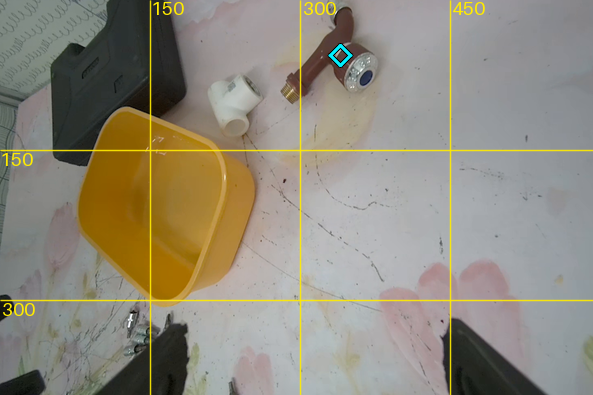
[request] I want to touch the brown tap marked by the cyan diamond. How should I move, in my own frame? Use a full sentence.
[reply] I can touch the brown tap marked by the cyan diamond with my fingertips by moving 2.4 cm right, 7.0 cm up and 22.3 cm forward.
